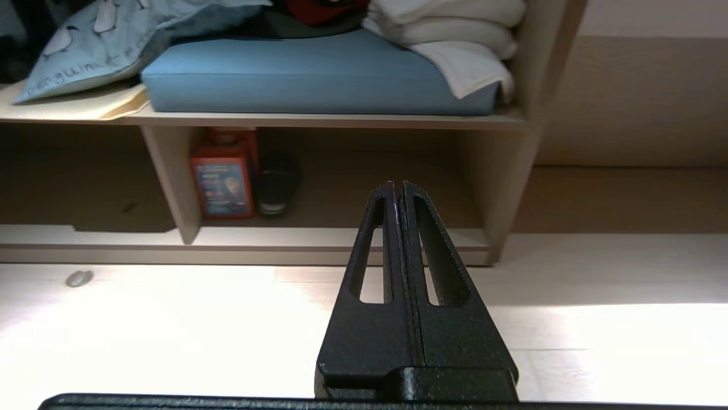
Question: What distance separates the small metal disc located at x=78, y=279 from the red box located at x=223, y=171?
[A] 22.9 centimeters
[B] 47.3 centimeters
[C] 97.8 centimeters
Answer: B

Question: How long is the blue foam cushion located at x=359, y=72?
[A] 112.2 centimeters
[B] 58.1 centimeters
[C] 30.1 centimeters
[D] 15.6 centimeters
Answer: B

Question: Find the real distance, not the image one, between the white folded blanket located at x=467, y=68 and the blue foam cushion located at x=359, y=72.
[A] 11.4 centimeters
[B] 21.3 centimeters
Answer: B

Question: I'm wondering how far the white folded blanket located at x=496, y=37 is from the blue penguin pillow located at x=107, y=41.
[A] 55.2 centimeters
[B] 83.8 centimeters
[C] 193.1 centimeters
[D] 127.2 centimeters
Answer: B

